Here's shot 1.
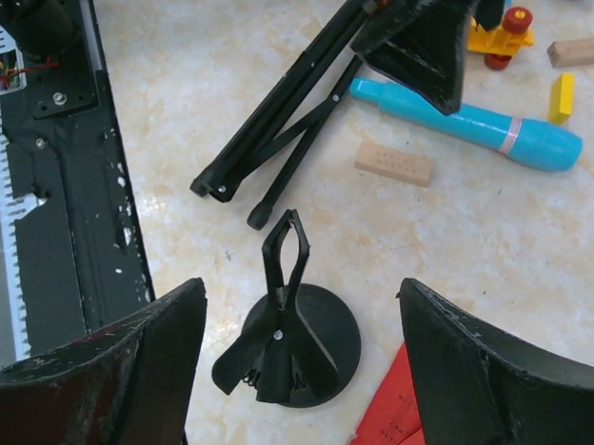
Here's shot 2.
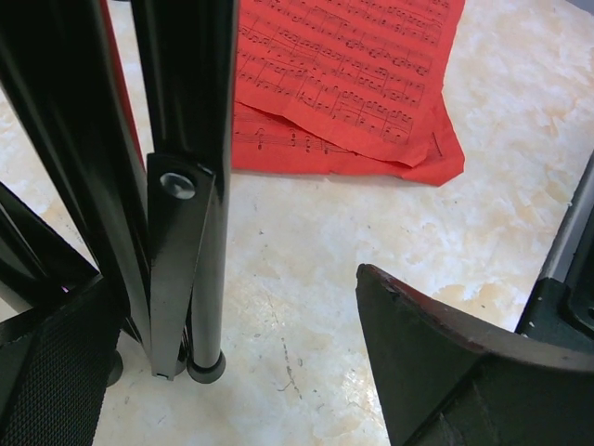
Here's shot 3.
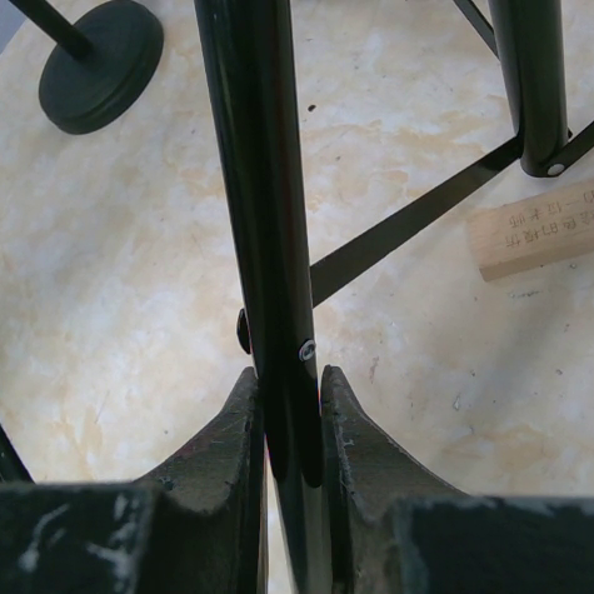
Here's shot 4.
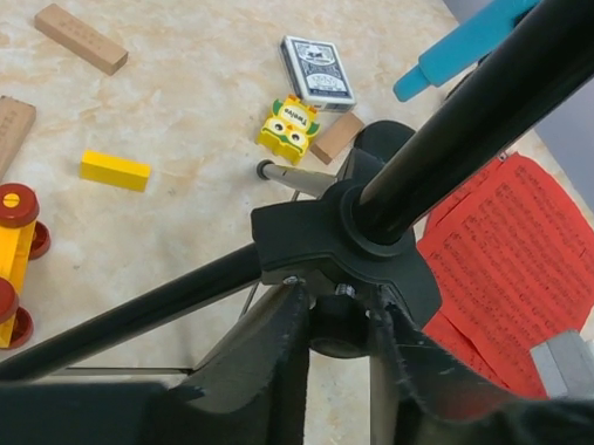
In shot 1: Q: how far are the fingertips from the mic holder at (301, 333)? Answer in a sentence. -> The mic holder at (301, 333) sits 2.8 centimeters from the gripper's fingertips.
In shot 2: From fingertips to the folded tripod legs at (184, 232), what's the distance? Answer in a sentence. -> The folded tripod legs at (184, 232) is located 6.1 centimeters from the end effector's fingertips.
